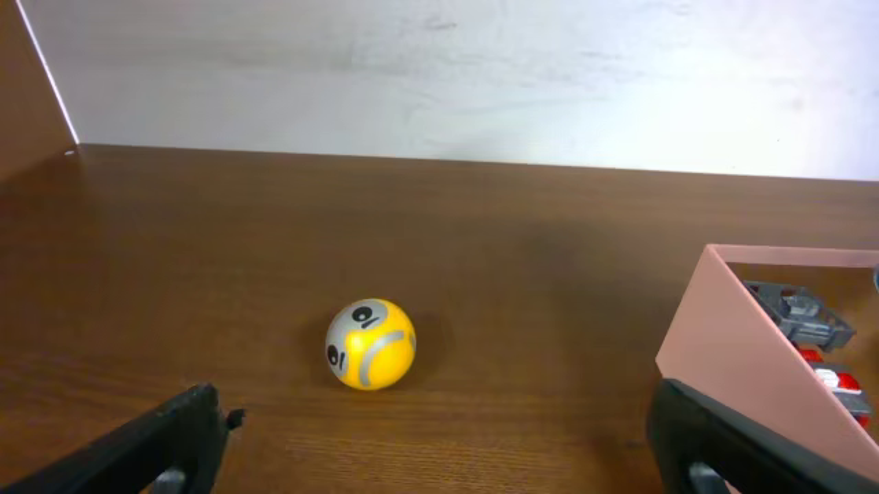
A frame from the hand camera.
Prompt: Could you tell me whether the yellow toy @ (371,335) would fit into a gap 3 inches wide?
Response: yes

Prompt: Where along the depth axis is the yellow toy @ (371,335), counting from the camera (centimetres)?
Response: 27.4 centimetres

